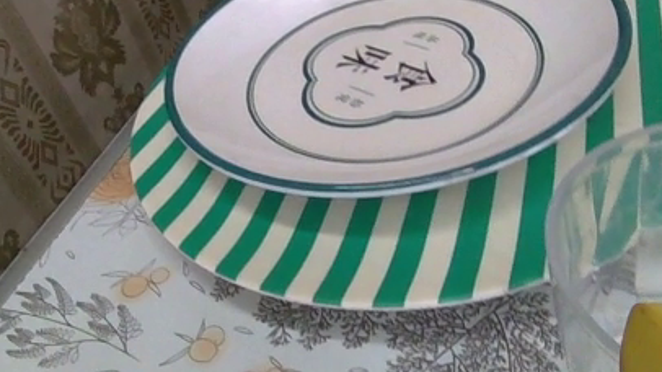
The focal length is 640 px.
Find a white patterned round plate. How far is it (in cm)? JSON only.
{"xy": [390, 66], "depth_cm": 29.4}
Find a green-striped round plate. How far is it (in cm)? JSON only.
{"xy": [460, 242], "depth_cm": 21.3}
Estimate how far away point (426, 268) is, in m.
0.206
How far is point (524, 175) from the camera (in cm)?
22.9
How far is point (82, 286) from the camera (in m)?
0.269
